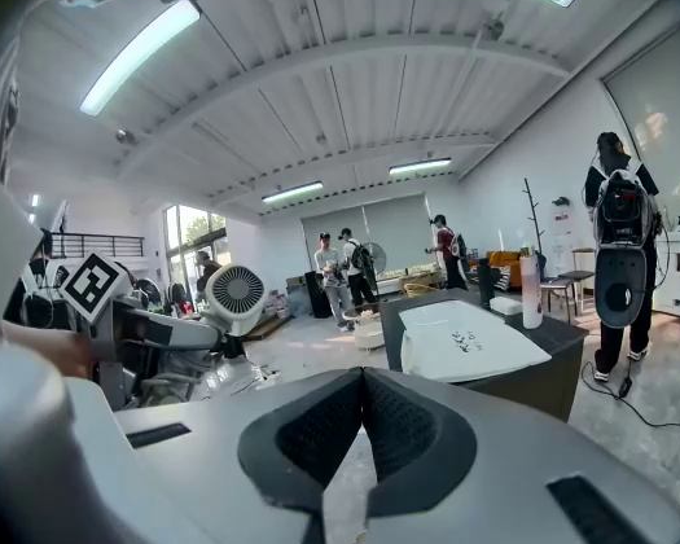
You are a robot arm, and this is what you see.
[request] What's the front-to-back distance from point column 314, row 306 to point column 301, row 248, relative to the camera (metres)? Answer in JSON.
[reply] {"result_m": 0.67}
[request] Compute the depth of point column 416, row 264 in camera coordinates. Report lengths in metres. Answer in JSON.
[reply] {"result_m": 4.63}
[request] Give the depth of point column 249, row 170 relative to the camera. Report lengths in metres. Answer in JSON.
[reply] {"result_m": 3.17}
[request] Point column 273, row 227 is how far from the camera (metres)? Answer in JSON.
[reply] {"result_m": 5.17}
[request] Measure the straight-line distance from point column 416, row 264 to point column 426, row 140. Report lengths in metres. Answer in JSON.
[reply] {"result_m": 2.83}
